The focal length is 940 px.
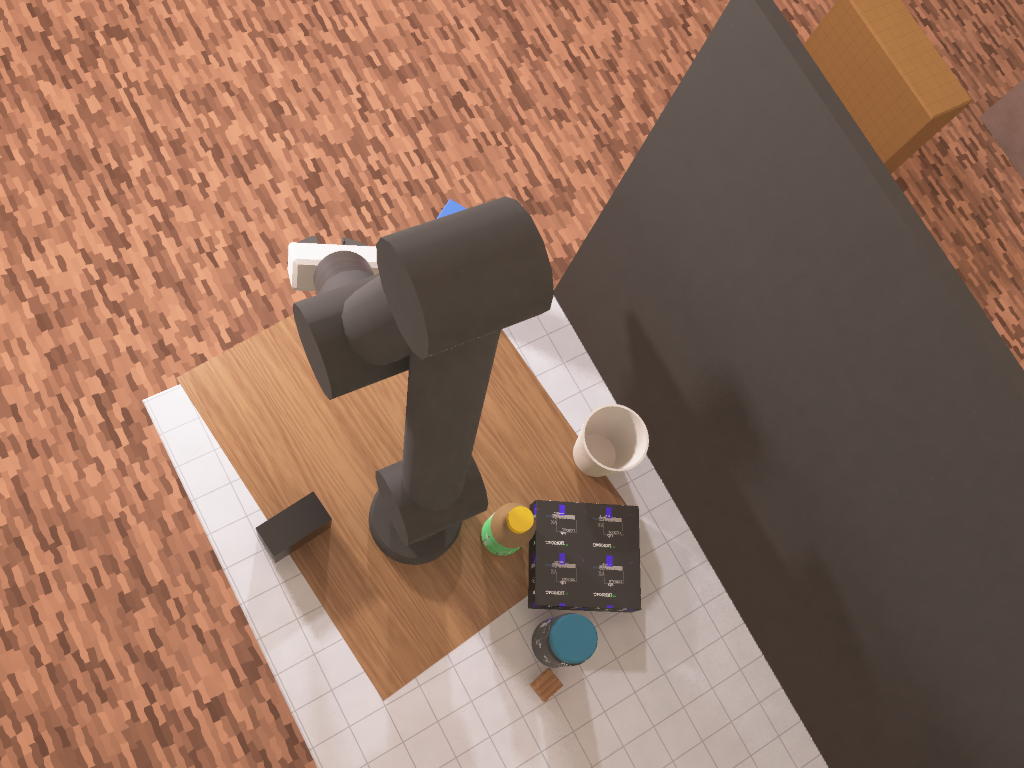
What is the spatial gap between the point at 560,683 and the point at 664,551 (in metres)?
0.226

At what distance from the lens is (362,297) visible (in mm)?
737

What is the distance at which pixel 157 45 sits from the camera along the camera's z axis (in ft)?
6.958

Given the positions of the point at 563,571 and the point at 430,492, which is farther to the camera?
the point at 563,571

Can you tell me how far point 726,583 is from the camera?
64.44 inches

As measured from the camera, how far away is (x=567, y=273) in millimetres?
1671

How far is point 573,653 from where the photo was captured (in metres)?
1.088

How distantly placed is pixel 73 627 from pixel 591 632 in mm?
1096

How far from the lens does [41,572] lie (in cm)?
173.6

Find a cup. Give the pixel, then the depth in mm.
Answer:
(610, 441), 1284 mm

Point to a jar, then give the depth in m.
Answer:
(564,640), 1.091 m

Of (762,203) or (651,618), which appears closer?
(762,203)

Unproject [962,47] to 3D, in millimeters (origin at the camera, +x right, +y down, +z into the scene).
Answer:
(1257, -939, 2630)

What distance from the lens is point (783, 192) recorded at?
108.0cm

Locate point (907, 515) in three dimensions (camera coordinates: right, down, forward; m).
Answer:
(0.474, 0.158, 1.130)

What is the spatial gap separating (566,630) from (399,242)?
2.045 feet

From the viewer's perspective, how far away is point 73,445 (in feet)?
5.960

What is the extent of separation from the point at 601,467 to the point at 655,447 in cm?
49.5
